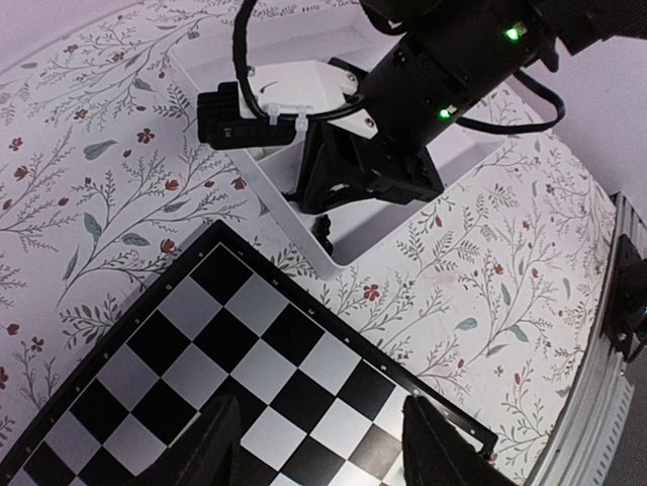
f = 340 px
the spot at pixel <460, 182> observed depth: 341 millimetres
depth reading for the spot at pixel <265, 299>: 227 millimetres
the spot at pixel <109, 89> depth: 281 millimetres
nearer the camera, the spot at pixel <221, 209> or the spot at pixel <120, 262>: the spot at pixel <120, 262>
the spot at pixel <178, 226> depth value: 248 millimetres
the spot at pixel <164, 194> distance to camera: 255 millimetres
